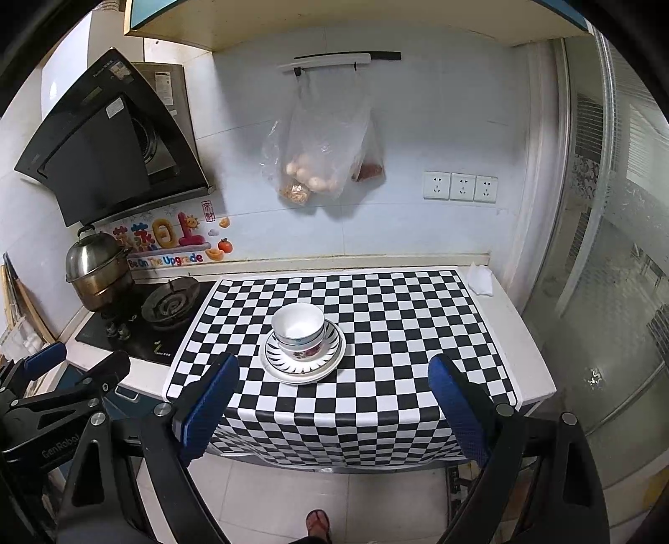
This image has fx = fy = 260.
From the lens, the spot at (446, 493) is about 77.8 centimeters away.
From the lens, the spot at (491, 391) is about 45.8 centimeters away.
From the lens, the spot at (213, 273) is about 94.9 centimeters away.
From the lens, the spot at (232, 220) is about 82.5 centimeters away.
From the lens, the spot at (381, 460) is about 60.3 centimeters away.
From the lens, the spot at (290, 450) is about 57.1 centimeters away.
